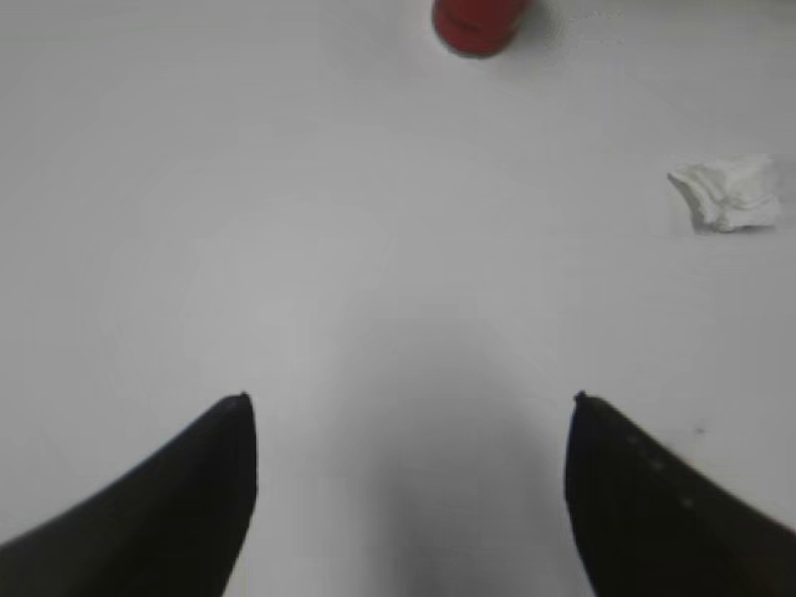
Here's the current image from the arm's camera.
The white waste paper wad lies ahead of the gripper tips, along the gripper axis, by 249 millimetres.
Laterally, the white waste paper wad lies away from the gripper tips by 185 millimetres to the right.
